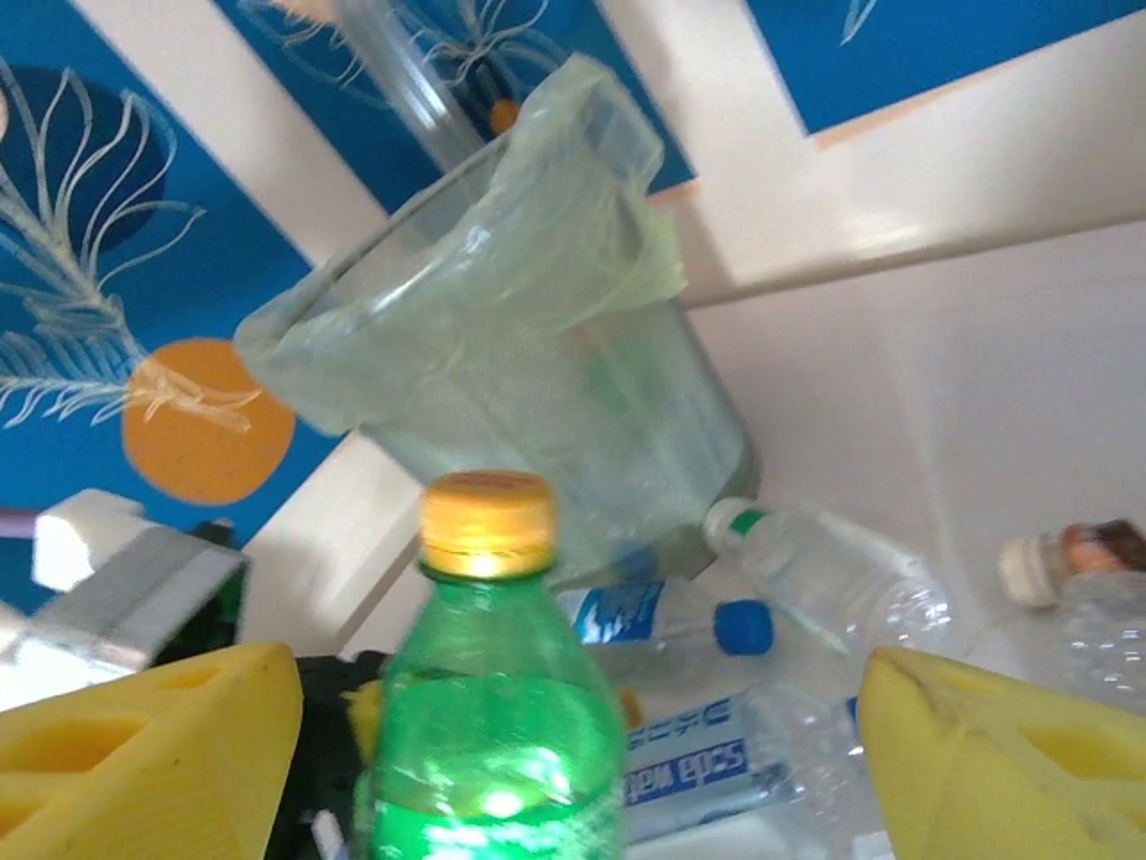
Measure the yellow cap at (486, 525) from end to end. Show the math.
Real size ≈ 2.9 cm
Edge pixels: (421, 525), (555, 525)
Apparent size = 555 − 421 = 134 px
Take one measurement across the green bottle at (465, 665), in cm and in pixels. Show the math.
Real size ≈ 4.5 cm
Edge pixels: (389, 665), (593, 665)
Apparent size = 593 − 389 = 204 px
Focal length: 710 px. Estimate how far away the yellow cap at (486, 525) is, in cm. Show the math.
Distance from the camera = focal length × real size ÷ apparent size = 710 × 2.9 ÷ 134 = 15.4 cm
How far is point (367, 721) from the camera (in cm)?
19.6
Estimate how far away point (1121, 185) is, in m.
0.51
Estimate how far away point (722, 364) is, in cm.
67.5
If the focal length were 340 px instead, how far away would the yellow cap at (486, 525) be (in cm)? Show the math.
Distance from the camera = focal length × real size ÷ apparent size = 340 × 2.9 ÷ 134 = 7.4 cm
